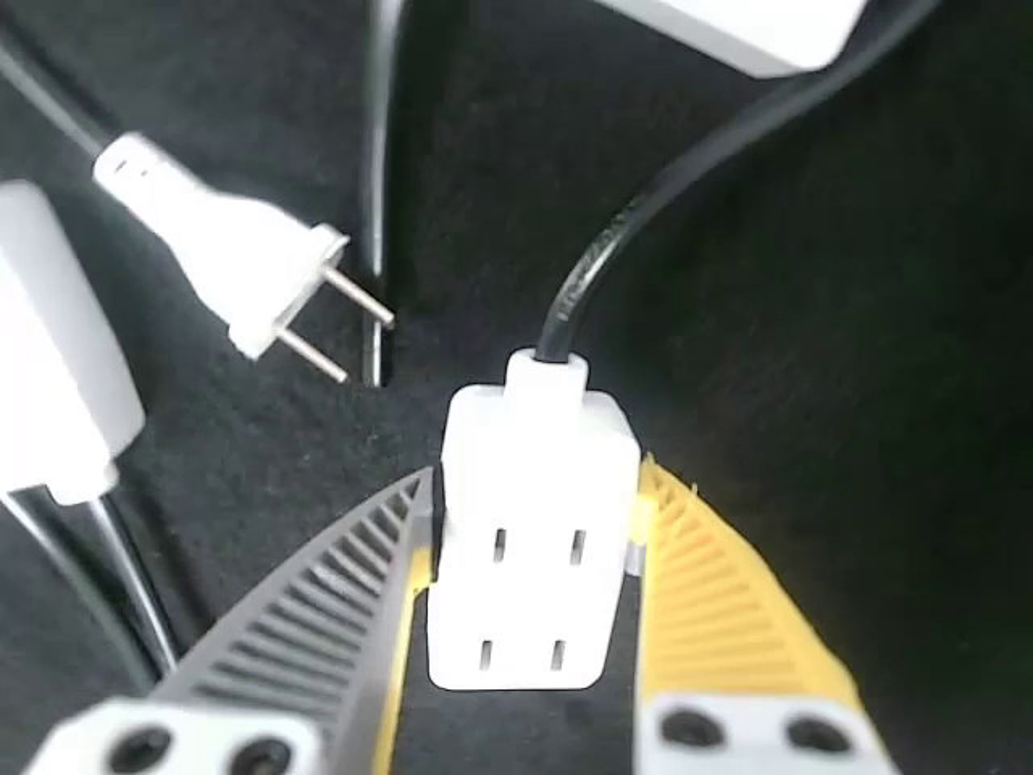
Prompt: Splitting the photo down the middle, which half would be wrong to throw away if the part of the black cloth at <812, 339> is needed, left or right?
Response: Right.

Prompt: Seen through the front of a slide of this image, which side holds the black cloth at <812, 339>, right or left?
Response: Right.

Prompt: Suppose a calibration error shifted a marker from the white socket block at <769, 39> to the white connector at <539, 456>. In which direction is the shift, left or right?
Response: Left.

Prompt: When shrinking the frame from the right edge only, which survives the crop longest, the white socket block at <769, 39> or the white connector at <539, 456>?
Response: The white connector.

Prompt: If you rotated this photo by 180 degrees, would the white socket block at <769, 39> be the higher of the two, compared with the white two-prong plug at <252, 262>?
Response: No.

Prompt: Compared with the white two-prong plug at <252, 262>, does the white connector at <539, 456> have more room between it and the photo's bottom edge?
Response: No.

